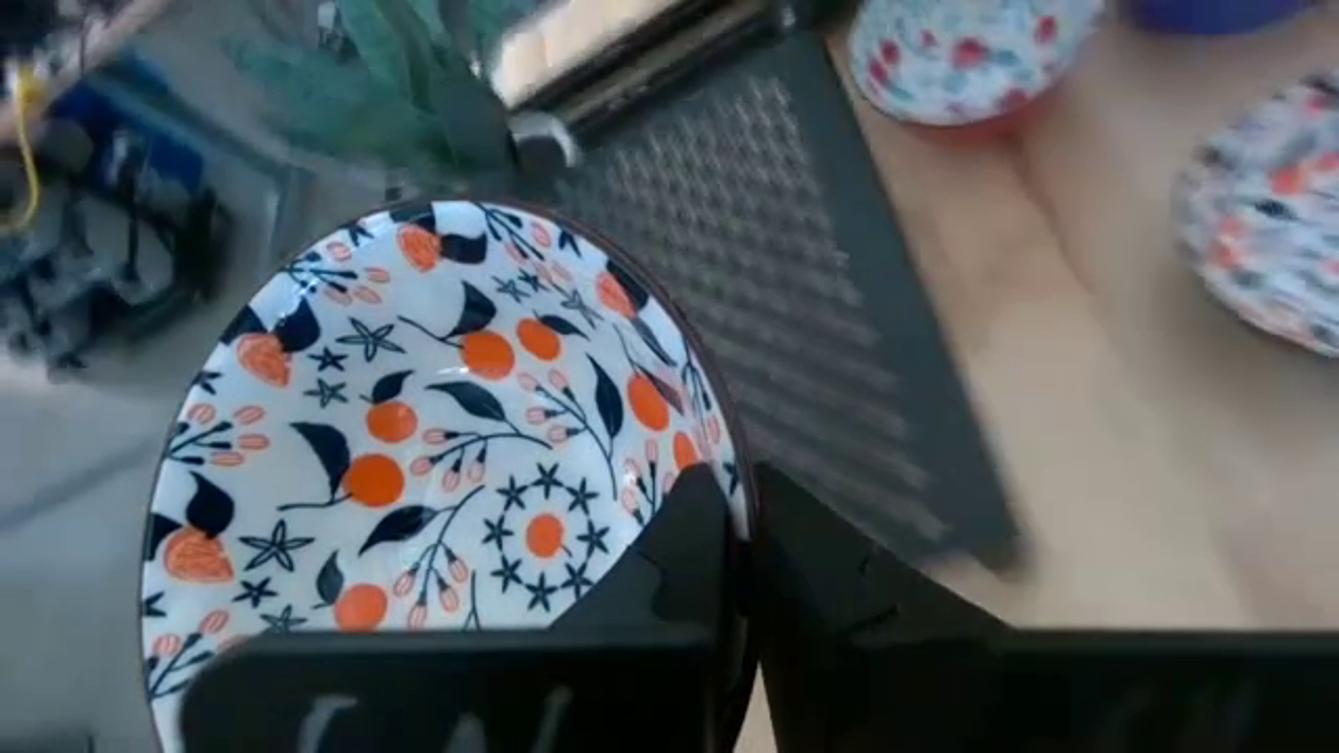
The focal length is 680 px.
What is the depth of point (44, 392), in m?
2.98
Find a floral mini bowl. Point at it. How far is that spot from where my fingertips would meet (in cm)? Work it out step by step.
Where the fingertips would meet: pixel (737, 501), depth ≈ 11.0 cm
Floral mini bowl: pixel (955, 59), depth ≈ 34.6 cm
Forward = object depth - fingertip depth = 34.6 - 11.0 = 23.6 cm
Right of the fingertips ≈ 13.4 cm
Down from the fingertips ≈ -18.6 cm
Straight-line distance = √(forward² + right² + down²) = √(23.6² + 13.4² + (-18.6)²) = 32.9 cm
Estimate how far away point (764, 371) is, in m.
0.34
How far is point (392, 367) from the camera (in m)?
0.15
